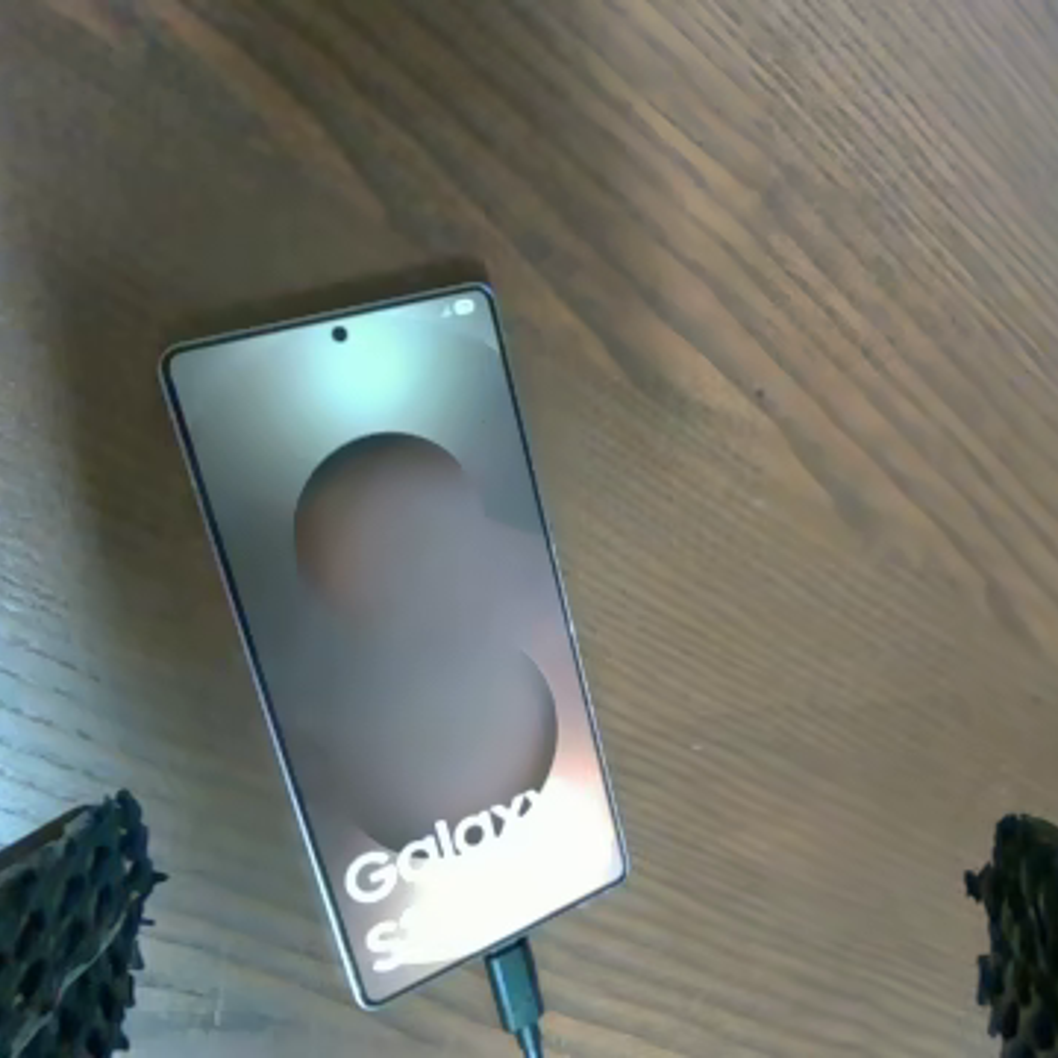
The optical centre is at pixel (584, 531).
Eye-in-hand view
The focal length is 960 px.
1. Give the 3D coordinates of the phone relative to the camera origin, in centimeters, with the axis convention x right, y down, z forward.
-5.3, -2.7, 21.4
